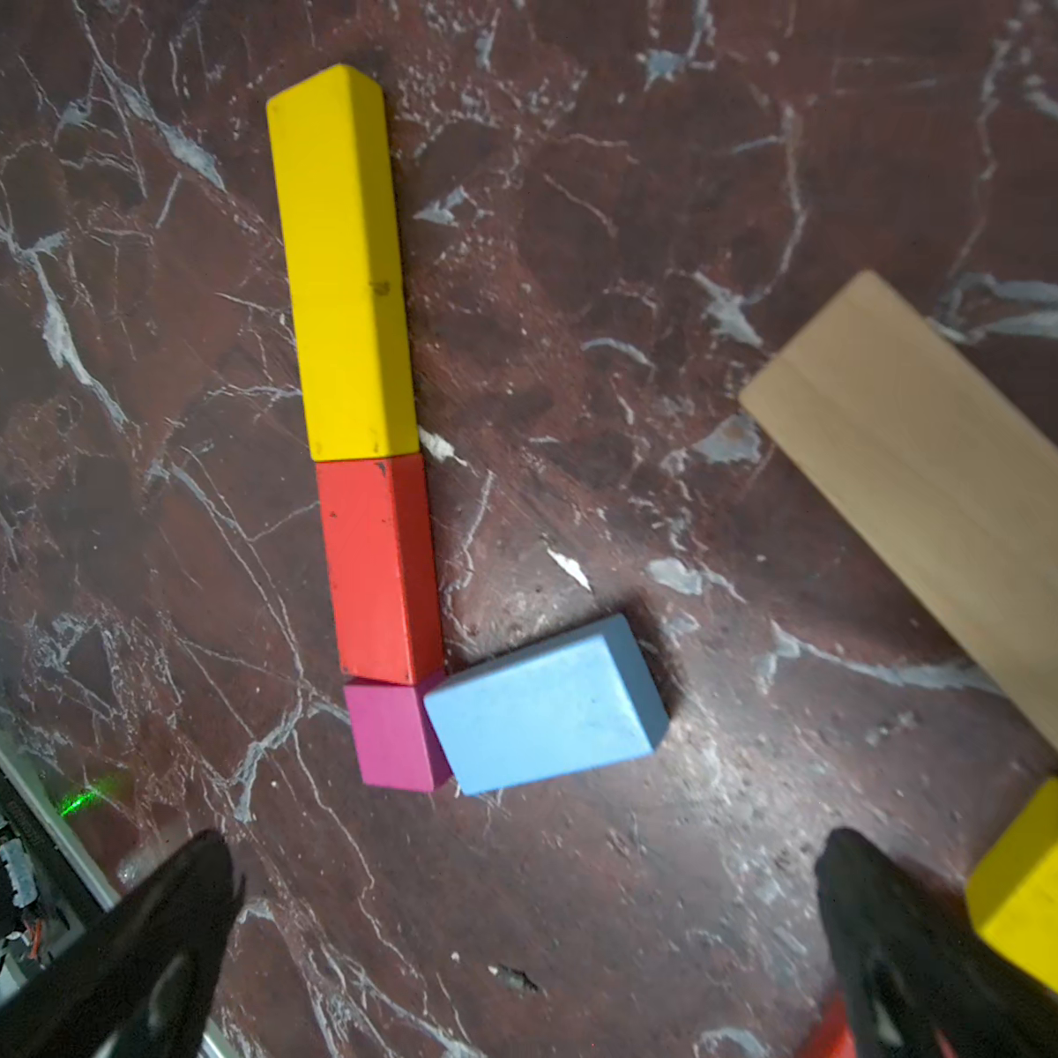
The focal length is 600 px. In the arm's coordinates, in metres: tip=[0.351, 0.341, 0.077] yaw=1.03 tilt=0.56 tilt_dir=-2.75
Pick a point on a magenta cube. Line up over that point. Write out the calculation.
Magenta cube: pixel (403, 762)
Spot straight below the gripper: (621, 724)
Offset right in the image ≈ -0.067 m
Offset up in the image ≈ -0.026 m
Image right, in the arm's axes = (cos(yaw), sin(yaw)) = (cos(1.03), sin(1.03)) = (0.515, 0.857)
Image up, in the arm's axes = (-sin(yaw), cos(yaw)) = (-0.857, 0.515)
Move = offset right × image right + offset up × image up = -0.067 × (0.515, 0.857) + (-0.026) × (-0.857, 0.515) = (-0.012, -0.071) m
New position = tip + move = (0.351, 0.341) + (-0.012, -0.071) = (0.339, 0.270) m
Length of the move = √((-0.012)² + (-0.071)²) = 0.072 m
Lined up before the move (within 0.02 m)? 0.072 ≥ 0.02, so no
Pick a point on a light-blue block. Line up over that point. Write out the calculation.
Light-blue block: pixel (555, 711)
Spot straight below the gripper: (621, 724)
Offset right in the image ≈ -0.017 m
Offset up in the image ≈ -0.001 m
Image right, in the arm's axes = (cos(yaw), sin(yaw)) = (cos(1.03), sin(1.03)) = (0.515, 0.857)
Image up, in the arm's axes = (-sin(yaw), cos(yaw)) = (-0.857, 0.515)
Move = offset right × image right + offset up × image up = -0.017 × (0.515, 0.857) + (-0.001) × (-0.857, 0.515) = (-0.008, -0.015) m
New position = tip + move = (0.351, 0.341) + (-0.008, -0.015) = (0.343, 0.326) m
Length of the move = √((-0.008)² + (-0.015)²) = 0.017 m
Lined up before the move (within 0.02 m)? 0.017 < 0.02, so yes
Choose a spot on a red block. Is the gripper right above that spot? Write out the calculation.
Red block: pixel (373, 497)
Spot straight below the gripper: (621, 724)
Offset right in the image ≈ -0.071 m
Offset up in the image ≈ 0.047 m
Image right, in the arm's axes = (cos(yaw), sin(yaw)) = (cos(1.03), sin(1.03)) = (0.515, 0.857)
Image up, in the arm's axes = (-sin(yaw), cos(yaw)) = (-0.857, 0.515)
Move = offset right × image right + offset up × image up = -0.071 × (0.515, 0.857) + 0.047 × (-0.857, 0.515) = (-0.077, -0.037) m
New position = tip + move = (0.351, 0.341) + (-0.077, -0.037) = (0.274, 0.304) m
Length of the move = √((-0.077)² + (-0.037)²) = 0.085 m
Lined up (within 0.02 m)? 0.085 ≥ 0.02, so no
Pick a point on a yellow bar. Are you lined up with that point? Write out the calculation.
Yellow bar: pixel (326, 119)
Spot straight below the gripper: (621, 724)
Offset right in the image ≈ -0.078 m
Offset up in the image ≈ 0.136 m
Image right, in the arm's axes = (cos(yaw), sin(yaw)) = (cos(1.03), sin(1.03)) = (0.515, 0.857)
Image up, in the arm's axes = (-sin(yaw), cos(yaw)) = (-0.857, 0.515)
Move = offset right × image right + offset up × image up = -0.078 × (0.515, 0.857) + 0.136 × (-0.857, 0.515) = (-0.157, 0.003) m
New position = tip + move = (0.351, 0.341) + (-0.157, 0.003) = (0.194, 0.344) m
Length of the move = √((-0.157)² + 0.003²) = 0.157 m
Lined up (within 0.02 m)? 0.157 ≥ 0.02, so no
